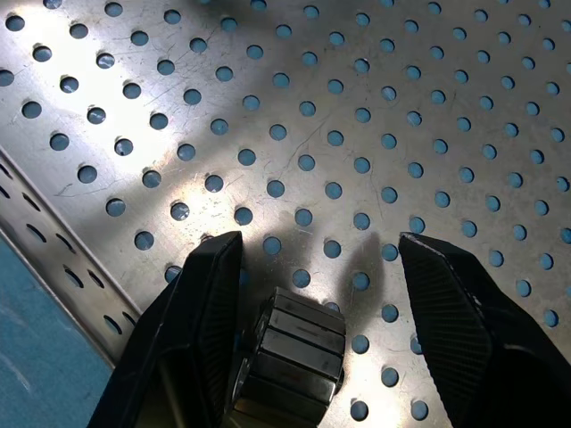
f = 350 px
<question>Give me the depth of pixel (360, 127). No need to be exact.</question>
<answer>approximately 13 centimetres</answer>
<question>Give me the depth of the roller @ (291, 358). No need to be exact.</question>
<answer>approximately 9 centimetres</answer>
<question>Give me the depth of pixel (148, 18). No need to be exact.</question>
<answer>approximately 12 centimetres</answer>
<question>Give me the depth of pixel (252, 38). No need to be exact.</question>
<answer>approximately 13 centimetres</answer>
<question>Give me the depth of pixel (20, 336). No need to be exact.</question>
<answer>approximately 10 centimetres</answer>
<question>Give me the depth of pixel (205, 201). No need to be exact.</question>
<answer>approximately 12 centimetres</answer>
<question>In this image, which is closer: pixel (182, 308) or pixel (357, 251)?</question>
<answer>pixel (182, 308)</answer>
